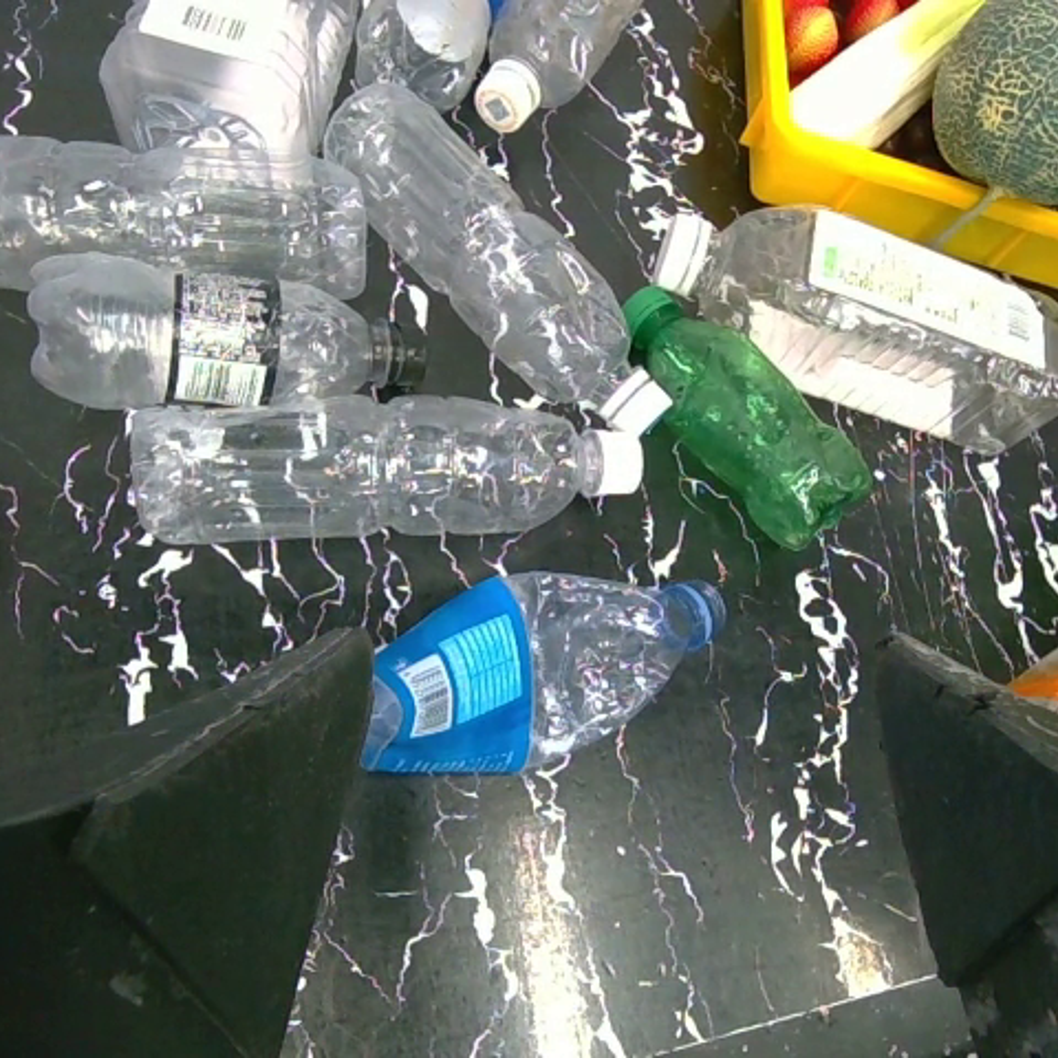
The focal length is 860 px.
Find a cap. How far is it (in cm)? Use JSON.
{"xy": [510, 93], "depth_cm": 46.1}
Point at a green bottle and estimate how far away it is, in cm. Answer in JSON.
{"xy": [737, 413], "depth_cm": 42.1}
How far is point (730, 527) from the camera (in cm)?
45.3
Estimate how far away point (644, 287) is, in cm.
46.1
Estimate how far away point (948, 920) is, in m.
0.113
